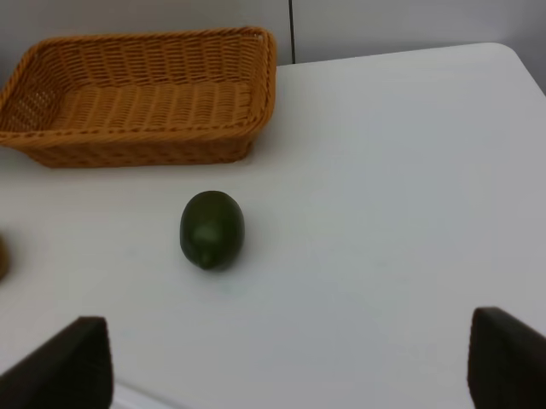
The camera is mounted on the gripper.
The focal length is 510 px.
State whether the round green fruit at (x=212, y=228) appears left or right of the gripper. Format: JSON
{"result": "left"}
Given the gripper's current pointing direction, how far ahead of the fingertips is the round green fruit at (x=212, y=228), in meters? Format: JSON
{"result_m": 0.279}
